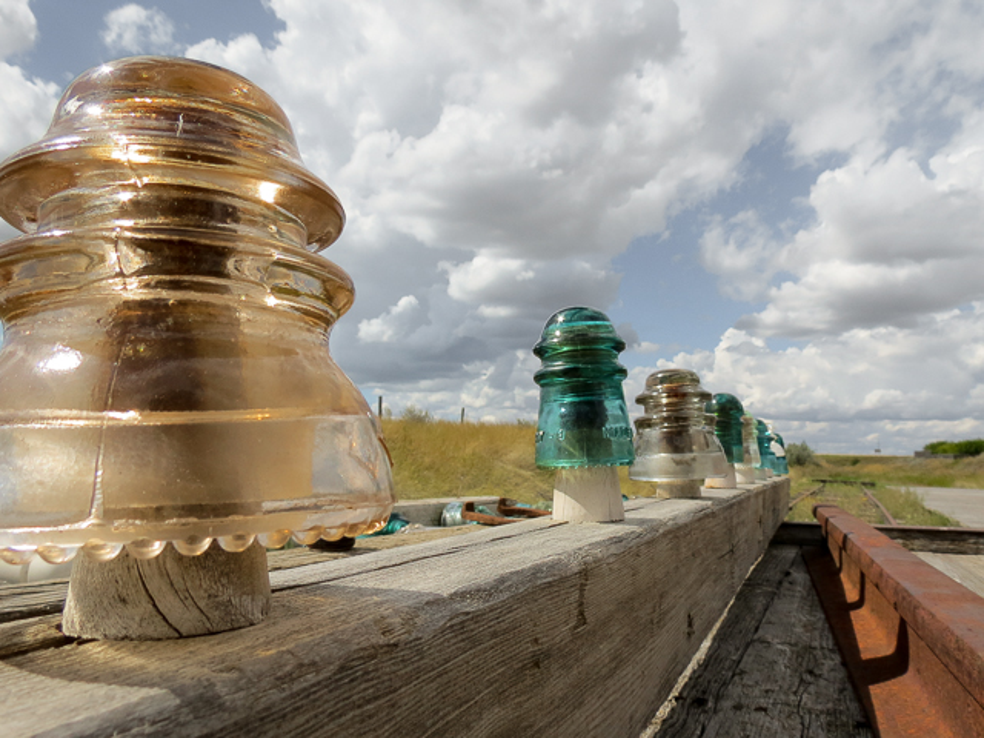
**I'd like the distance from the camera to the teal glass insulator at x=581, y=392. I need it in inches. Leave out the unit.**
17.8

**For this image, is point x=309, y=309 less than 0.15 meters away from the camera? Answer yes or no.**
no

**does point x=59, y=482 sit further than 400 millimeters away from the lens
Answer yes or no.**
no

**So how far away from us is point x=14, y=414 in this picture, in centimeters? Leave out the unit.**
19.3

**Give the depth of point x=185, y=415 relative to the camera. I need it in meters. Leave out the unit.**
0.193

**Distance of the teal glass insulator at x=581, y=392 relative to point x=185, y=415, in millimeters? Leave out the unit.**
296

